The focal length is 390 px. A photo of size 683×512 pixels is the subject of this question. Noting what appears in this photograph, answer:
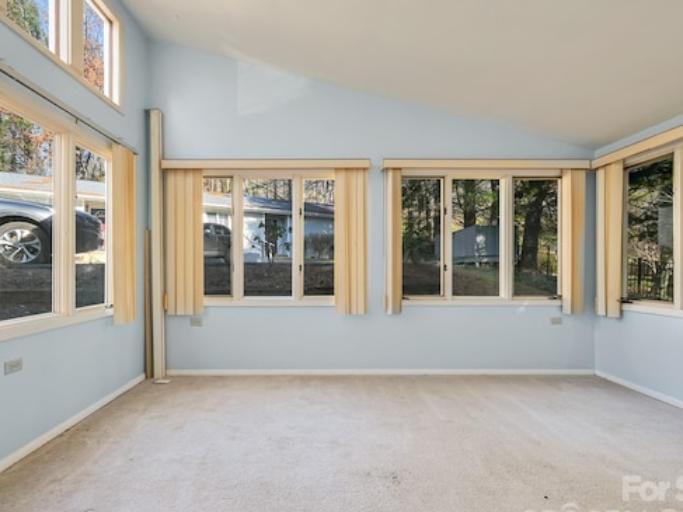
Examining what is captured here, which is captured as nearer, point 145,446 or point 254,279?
point 145,446

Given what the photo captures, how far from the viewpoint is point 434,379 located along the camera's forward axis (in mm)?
4016

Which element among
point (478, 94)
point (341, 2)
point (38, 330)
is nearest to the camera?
point (38, 330)

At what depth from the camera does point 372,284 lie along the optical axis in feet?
13.7

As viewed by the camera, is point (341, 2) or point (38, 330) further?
point (341, 2)

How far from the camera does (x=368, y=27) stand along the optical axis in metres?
3.04

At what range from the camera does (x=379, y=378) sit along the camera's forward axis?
13.3 feet

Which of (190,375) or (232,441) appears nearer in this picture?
(232,441)

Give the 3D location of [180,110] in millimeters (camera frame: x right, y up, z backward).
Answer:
(-1738, 1559, -4047)

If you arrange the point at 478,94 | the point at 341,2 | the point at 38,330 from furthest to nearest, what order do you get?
the point at 478,94 → the point at 341,2 → the point at 38,330

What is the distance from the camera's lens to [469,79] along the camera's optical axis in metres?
3.50

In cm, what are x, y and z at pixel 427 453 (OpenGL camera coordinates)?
(52, -123, -243)

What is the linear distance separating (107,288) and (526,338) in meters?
4.25

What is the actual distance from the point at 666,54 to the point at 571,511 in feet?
9.32

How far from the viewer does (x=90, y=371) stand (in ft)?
9.68

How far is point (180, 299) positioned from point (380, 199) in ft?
7.79

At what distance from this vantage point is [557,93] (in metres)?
3.41

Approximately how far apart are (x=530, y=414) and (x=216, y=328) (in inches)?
119

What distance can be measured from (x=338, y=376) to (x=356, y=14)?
3.28m

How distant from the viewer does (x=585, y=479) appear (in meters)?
2.19

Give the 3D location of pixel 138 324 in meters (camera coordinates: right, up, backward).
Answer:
(-2.07, -0.70, -3.78)

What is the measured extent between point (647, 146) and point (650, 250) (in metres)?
0.96

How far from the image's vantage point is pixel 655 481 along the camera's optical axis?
2199mm
